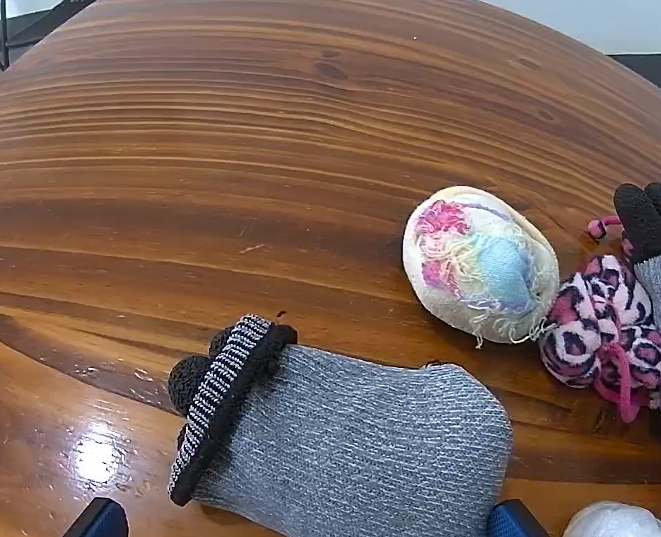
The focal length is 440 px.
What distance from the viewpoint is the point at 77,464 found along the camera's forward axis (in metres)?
0.127

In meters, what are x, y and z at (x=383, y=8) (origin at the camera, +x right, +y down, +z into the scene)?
(0.059, -0.285, 0.409)

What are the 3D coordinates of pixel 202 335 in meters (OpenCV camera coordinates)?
(-0.050, 0.025, 0.164)

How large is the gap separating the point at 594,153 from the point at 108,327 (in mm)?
351

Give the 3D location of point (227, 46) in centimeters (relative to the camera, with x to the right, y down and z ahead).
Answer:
(-7.8, -18.6, 31.8)

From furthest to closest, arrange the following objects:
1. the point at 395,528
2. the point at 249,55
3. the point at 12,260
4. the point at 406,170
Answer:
the point at 249,55, the point at 406,170, the point at 12,260, the point at 395,528

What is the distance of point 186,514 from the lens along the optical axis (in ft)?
0.404

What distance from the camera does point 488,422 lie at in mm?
104

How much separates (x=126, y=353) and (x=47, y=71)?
12.16 inches

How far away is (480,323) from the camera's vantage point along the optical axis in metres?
0.149

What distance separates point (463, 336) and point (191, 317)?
11.3 centimetres

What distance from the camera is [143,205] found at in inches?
8.02

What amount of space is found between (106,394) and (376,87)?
0.845 feet

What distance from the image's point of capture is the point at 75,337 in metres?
0.158

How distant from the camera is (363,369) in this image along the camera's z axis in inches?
4.62

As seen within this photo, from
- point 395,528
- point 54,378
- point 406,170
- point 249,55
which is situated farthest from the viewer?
point 249,55

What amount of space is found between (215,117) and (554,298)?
0.688 feet

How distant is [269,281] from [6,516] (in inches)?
5.74

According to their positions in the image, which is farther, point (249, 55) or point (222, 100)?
point (249, 55)

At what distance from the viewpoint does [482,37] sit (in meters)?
0.402

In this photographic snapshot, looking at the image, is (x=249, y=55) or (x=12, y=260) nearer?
(x=12, y=260)

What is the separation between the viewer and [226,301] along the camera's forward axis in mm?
175

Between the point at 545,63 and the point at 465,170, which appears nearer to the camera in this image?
the point at 465,170
